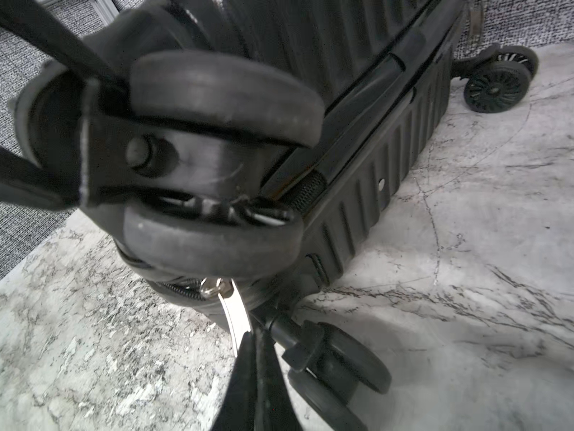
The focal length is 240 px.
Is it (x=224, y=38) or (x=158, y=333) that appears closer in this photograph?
(x=224, y=38)

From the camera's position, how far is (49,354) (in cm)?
29.9

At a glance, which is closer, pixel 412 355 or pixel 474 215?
pixel 412 355

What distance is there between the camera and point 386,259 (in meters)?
0.236

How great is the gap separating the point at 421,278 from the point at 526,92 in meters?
0.226

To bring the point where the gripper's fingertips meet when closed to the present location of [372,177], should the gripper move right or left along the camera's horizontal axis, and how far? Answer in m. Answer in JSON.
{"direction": "right", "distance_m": 0.076}

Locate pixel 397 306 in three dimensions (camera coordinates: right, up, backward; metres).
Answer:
(0.087, -0.068, -0.208)

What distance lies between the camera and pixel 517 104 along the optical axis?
30.3cm

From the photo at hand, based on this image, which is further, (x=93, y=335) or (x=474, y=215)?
(x=93, y=335)

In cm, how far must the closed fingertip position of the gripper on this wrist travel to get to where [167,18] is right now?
11.7

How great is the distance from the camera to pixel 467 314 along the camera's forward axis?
0.628 ft

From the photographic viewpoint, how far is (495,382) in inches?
6.51

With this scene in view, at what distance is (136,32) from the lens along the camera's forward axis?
7.2 cm

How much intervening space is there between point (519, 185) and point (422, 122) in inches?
3.75

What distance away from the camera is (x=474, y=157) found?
0.276 metres

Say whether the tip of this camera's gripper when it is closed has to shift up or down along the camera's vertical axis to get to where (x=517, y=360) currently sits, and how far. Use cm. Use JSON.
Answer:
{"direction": "down", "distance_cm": 3.4}

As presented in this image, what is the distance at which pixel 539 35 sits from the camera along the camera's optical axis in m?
0.367

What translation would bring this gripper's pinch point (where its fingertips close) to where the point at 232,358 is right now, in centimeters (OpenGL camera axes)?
(-4.0, -7.5, -12.6)

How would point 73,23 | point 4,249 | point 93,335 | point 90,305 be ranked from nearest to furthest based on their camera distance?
point 93,335, point 90,305, point 4,249, point 73,23

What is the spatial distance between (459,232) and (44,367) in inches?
19.88

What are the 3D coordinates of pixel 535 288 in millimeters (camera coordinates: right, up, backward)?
(168, -46, -190)

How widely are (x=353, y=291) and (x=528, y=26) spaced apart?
1.405 feet

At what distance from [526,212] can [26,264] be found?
0.847 metres

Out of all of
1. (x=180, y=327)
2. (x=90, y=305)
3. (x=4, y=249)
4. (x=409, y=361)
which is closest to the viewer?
(x=409, y=361)

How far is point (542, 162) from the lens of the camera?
248 mm

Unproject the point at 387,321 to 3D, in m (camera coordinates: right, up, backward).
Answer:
(0.077, -0.078, -0.203)

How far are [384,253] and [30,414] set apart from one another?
1.410 feet
